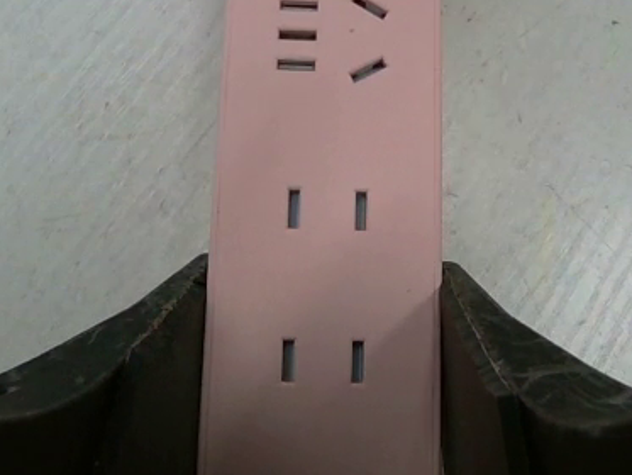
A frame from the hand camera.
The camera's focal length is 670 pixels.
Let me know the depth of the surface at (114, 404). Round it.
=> approx. 8 cm
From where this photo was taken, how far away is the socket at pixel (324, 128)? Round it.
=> approx. 13 cm
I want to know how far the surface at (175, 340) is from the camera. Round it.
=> approx. 11 cm
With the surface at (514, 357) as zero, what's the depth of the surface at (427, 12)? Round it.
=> approx. 4 cm
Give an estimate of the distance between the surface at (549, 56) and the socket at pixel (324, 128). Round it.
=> approx. 7 cm
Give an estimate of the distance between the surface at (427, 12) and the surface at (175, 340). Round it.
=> approx. 8 cm
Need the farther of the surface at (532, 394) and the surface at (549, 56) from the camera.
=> the surface at (549, 56)
